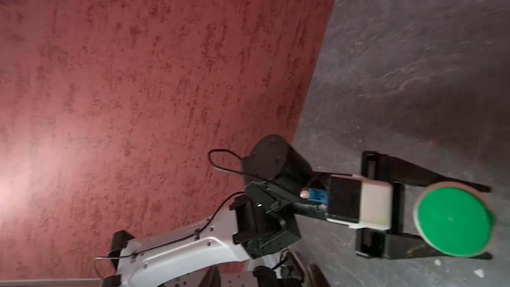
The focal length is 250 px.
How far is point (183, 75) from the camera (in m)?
0.67
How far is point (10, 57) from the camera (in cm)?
54.5
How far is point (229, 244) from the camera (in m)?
0.33
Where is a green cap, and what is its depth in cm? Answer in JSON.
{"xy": [454, 216], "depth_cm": 16.3}
